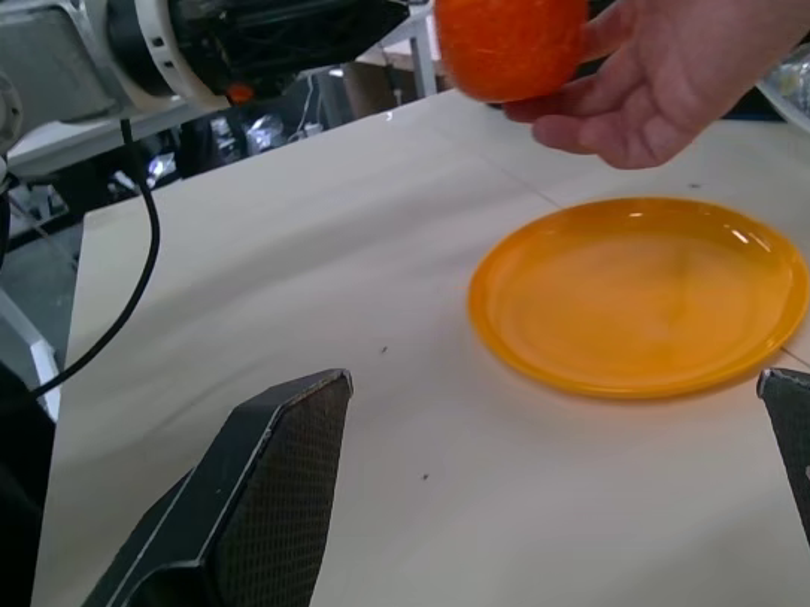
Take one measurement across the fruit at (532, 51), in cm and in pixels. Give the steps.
Real size: about 6.2 cm
Edge pixels: (442, 51), (582, 51)
Apparent size = 582 - 442 = 140 px
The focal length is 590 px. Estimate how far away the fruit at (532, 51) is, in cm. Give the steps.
Depth = focal length * real size / apparent size = 590 * 6.2 / 140 = 26.1 cm
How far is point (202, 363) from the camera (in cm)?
40.1
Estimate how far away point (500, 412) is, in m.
0.316
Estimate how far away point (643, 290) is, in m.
0.368
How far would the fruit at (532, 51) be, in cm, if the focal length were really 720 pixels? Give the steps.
Depth = focal length * real size / apparent size = 720 * 6.2 / 140 = 31.9 cm
